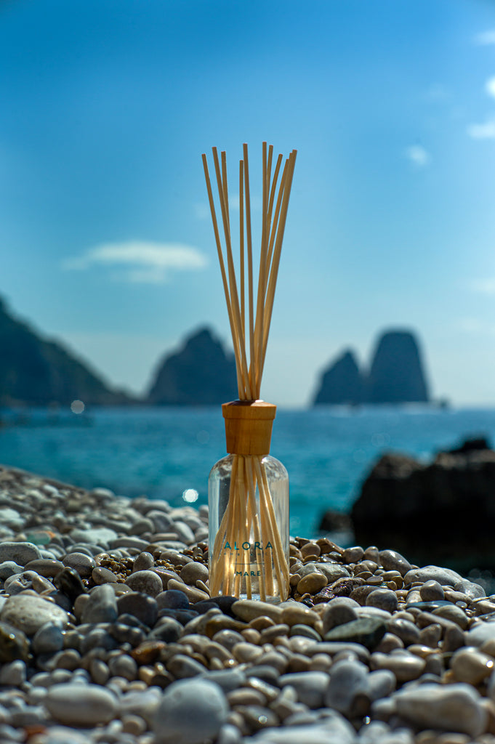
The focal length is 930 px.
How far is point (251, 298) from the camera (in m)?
0.903
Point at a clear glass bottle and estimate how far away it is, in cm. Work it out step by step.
Position in the image: (248, 509)
Edges: (248, 401), (250, 597)
Apparent size = √((250 − 248)² + (597 − 401)²) = 196 px
True size ≈ 18.7 cm
Depth = focal length × true size ÷ apparent size = 930 × 18.7 ÷ 196 = 88.7 cm
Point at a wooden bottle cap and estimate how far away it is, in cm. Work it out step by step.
Position in the image: (248, 426)
Edges: (248, 454), (249, 400)
Apparent size = √((249 − 248)² + (454 − 400)²) = 54 px
True size ≈ 5.1 cm
Depth = focal length × true size ÷ apparent size = 930 × 5.1 ÷ 54 = 87.8 cm
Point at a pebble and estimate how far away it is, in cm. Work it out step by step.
Position in the image: (443, 708)
Edges: (394, 699), (487, 715)
Apparent size = √((487 − 394)² + (715 − 699)²) = 94 px
True size ≈ 6.8 cm
Depth = focal length × true size ÷ apparent size = 930 × 6.8 ÷ 94 = 67.3 cm
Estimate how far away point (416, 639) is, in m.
0.804
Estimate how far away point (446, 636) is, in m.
0.795
